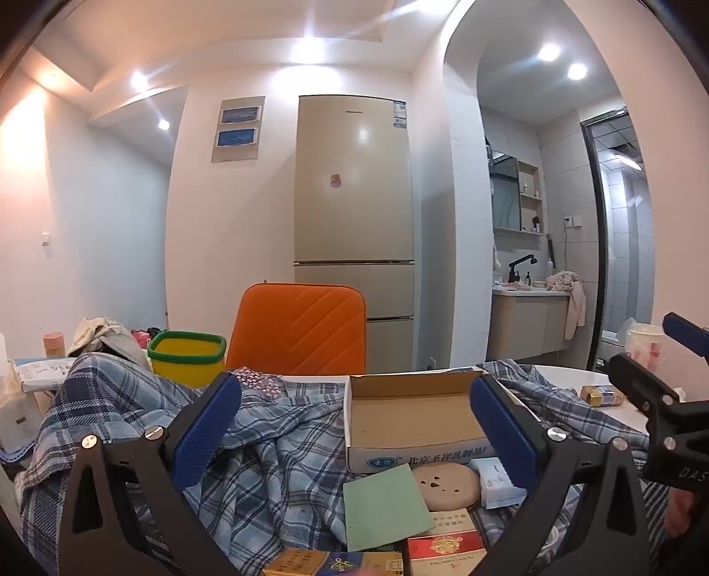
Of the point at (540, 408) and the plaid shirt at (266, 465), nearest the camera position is the plaid shirt at (266, 465).
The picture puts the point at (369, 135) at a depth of 109 centimeters.
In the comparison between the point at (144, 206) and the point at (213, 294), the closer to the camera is the point at (213, 294).
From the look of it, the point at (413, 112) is 159 centimeters from the camera.
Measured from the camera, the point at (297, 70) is 143 centimeters away.
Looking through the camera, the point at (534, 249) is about 182 centimeters away.
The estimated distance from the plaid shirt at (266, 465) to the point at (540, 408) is 39 centimeters.
